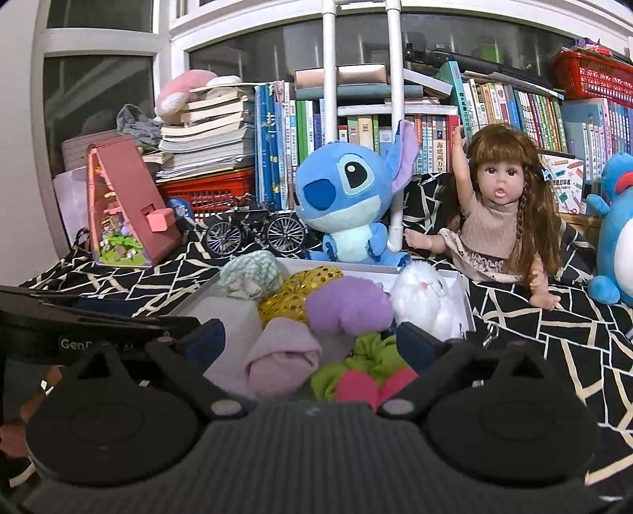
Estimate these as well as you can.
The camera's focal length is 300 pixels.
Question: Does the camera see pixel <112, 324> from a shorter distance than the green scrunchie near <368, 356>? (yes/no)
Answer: yes

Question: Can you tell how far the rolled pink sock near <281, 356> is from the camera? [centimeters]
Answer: 21 centimeters

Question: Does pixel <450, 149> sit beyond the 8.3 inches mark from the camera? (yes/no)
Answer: yes

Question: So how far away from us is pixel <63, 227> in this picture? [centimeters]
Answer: 49 centimeters

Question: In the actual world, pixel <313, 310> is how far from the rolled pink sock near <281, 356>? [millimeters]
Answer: 66 millimeters

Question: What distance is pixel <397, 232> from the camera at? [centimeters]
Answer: 47 centimeters

